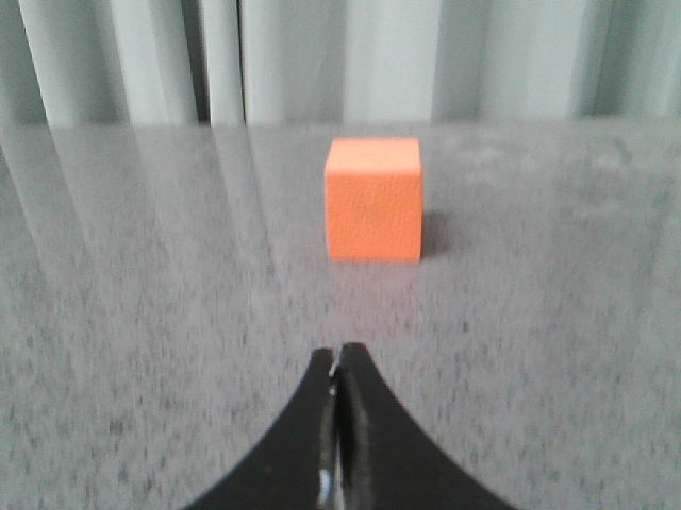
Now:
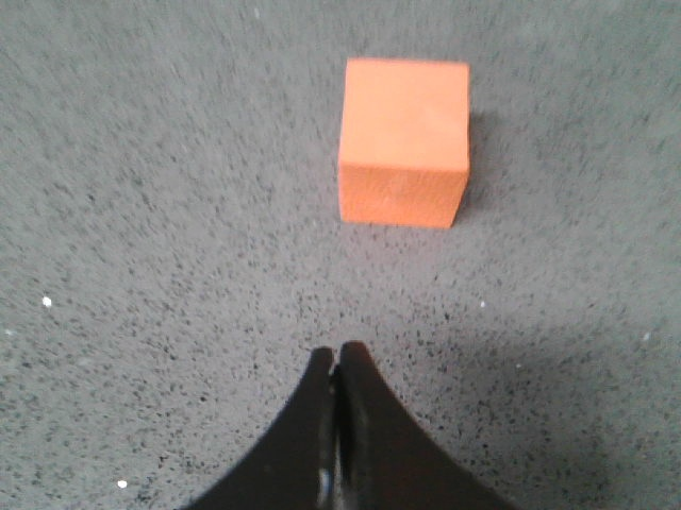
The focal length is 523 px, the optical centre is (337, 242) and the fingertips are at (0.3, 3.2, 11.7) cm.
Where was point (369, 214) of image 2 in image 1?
[352, 244]
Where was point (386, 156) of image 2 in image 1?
[360, 168]
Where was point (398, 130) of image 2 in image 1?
[369, 159]
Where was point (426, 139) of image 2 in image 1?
[389, 162]
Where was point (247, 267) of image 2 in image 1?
[249, 296]
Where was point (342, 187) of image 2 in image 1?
[327, 207]
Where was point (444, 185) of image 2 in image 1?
[406, 193]
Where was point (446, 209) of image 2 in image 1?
[412, 230]
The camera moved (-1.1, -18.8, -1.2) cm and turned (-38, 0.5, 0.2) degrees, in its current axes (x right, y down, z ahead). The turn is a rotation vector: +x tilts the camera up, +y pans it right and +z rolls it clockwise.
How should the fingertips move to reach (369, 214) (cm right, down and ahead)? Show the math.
Same point in image 1: (352, 244)
Lens distortion: small
With the camera's turn undone = (352, 244) rotated by (38, -0.5, -0.2) degrees = (350, -163)
Shift in y = -163 - 214 = -377 px
Pixels from centre = -163 - 242 = -405 px
Depth = (focal length · move down - pixels from centre · move ahead) / shift = (523 · (-18.8) - (-405) · (-1.2)) / (-377) = (-9832.4 - 486) / (-377) = -10318.4 / (-377) = 27.4 cm
Right of the camera = (x - centre x) · depth / focal length = (369 - 337) · 27.4 / 523 = 1.7 cm
Down from the camera = (y - centre y) · depth / focal length = (214 - 242) · 27.4 / 523 = -1.5 cm
From the fingertips = (right, down, depth) - fingertips = (1.7, -1.5, 27.4) - (0.3, 3.2, 11.7) = (1.4, -4.7, 15.7) cm
Between the fingers? no
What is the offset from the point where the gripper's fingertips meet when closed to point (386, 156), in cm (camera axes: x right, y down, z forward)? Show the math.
Same point in image 1: (360, 168)
Lens distortion: small
With the camera's turn undone = (360, 168) rotated by (38, -0.5, -0.2) degrees = (363, -301)
Shift in y = -301 - 156 = -457 px
Pixels from centre = -301 - 242 = -543 px
Depth = (focal length · move down - pixels from centre · move ahead) / shift = (523 · (-18.8) - (-543) · (-1.2)) / (-457) = (-9832.4 - 651.6) / (-457) = -10484 / (-457) = 22.9 cm
Right of the camera = (x - centre x) · depth / focal length = (386 - 337) · 22.9 / 523 = 2.1 cm
Down from the camera = (y - centre y) · depth / focal length = (156 - 242) · 22.9 / 523 = -3.8 cm
From the fingertips = (right, down, depth) - fingertips = (2.1, -3.8, 22.9) - (0.3, 3.2, 11.7) = (1.8, -7.0, 11.2) cm
Between the fingers? no
